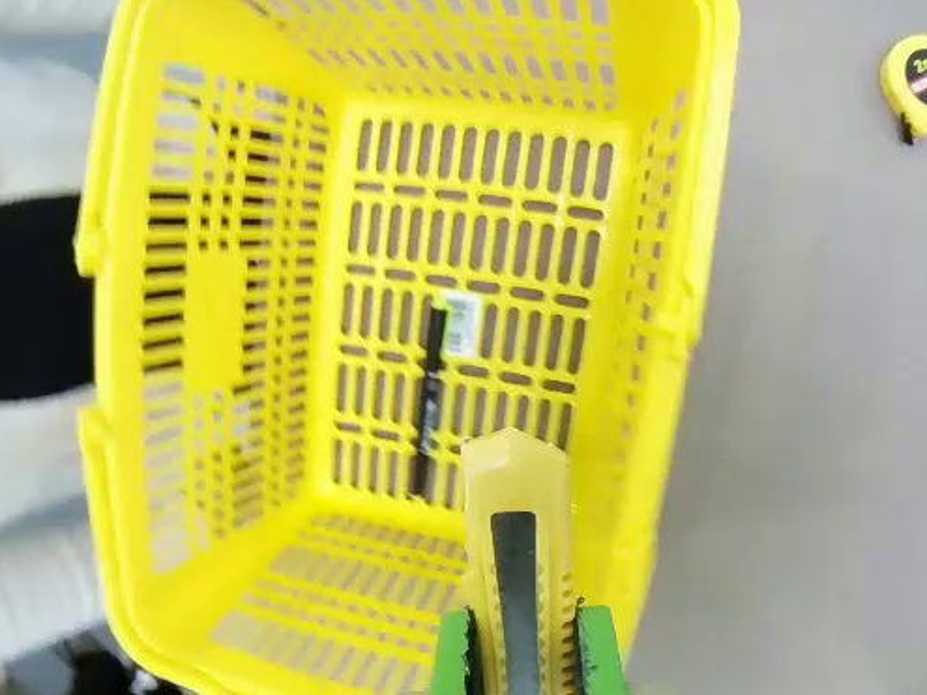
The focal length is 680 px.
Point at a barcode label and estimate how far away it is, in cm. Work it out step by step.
Position in the image: (461, 338)
Endpoints: (463, 293), (463, 356)
Apparent size = 356 − 293 = 63 px
Actual size ≈ 4.0 cm
Depth = focal length × actual size / apparent size = 680 × 4.0 / 63 = 43.2 cm
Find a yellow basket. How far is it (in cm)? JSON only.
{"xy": [324, 167], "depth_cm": 39.2}
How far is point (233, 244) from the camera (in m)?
0.334
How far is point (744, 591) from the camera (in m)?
0.440
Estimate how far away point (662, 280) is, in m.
0.222
